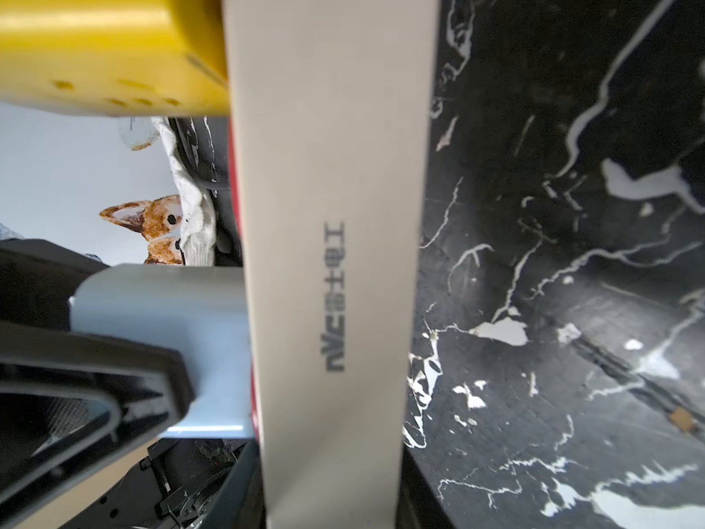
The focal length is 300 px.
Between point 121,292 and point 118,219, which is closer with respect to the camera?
point 121,292

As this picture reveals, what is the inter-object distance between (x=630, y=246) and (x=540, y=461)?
3.51 inches

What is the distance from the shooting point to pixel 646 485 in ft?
0.324

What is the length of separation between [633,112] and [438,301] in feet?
0.260

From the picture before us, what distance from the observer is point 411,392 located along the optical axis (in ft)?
0.542

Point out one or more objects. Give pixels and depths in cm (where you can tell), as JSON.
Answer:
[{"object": "pale blue plug", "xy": [161, 321], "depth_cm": 7.0}, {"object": "cream power strip", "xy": [331, 183]}]

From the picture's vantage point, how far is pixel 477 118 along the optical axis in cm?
9.4

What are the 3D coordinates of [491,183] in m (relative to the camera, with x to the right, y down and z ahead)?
(0.044, -0.024, 0.098)

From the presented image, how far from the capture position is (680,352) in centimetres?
8.2

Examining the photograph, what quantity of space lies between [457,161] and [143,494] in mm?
121

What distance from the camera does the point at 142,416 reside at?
6.7cm

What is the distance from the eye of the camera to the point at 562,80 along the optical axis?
0.257 ft

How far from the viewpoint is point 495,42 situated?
84 mm

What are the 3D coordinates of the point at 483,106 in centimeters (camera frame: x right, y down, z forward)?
(3.8, -4.4, 9.2)

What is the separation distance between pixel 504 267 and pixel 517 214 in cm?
1.8

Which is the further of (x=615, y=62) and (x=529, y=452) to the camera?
(x=529, y=452)

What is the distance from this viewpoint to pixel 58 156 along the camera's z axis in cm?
33.5

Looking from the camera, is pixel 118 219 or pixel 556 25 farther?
pixel 118 219
